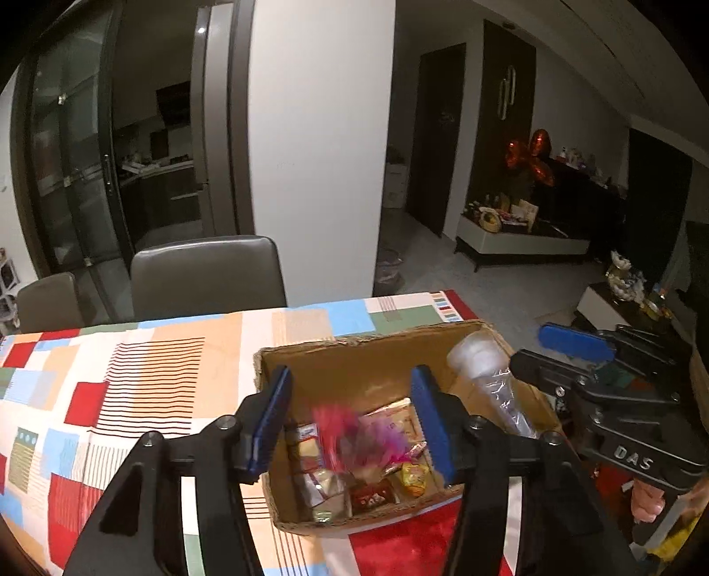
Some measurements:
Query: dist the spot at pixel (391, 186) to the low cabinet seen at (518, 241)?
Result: That's roughly 177.7 cm.
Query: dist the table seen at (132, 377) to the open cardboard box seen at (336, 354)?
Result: That's roughly 38.1 cm.
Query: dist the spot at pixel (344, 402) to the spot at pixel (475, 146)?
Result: That's roughly 239.4 cm.
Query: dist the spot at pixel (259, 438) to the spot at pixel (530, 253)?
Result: That's roughly 281.2 cm.
